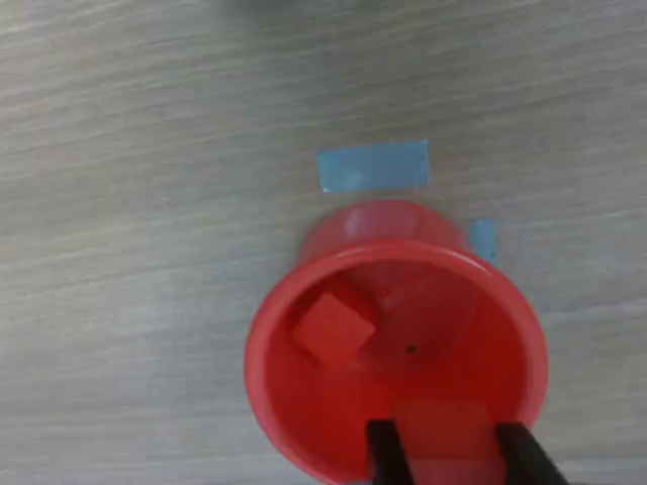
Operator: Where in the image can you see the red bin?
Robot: (393, 272)
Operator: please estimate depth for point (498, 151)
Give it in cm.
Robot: 24.2
